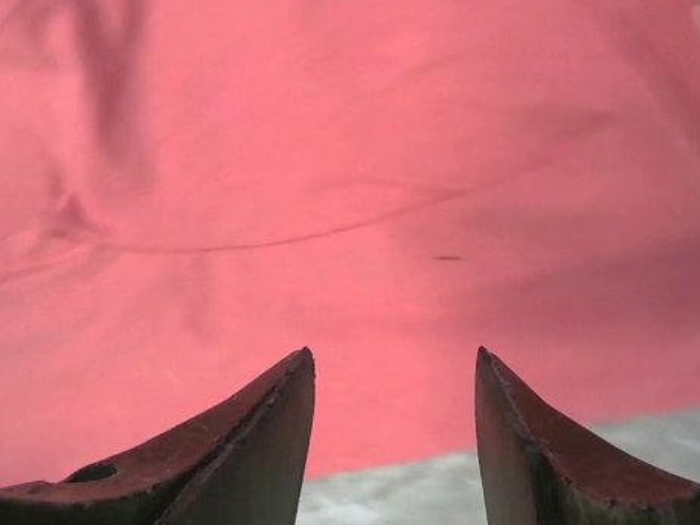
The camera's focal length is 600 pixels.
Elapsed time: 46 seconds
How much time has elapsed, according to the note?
The elapsed time is 46 seconds.
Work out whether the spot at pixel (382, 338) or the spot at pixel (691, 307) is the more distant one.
The spot at pixel (382, 338)
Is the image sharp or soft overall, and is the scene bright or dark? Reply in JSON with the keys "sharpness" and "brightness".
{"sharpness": "soft", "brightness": "bright"}
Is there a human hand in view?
No, there isn't one.
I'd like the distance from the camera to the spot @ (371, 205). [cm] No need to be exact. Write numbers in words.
Twenty-one centimetres
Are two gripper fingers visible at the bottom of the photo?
Yes, two gripper fingers can be seen there.
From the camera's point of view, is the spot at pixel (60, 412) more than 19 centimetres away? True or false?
True
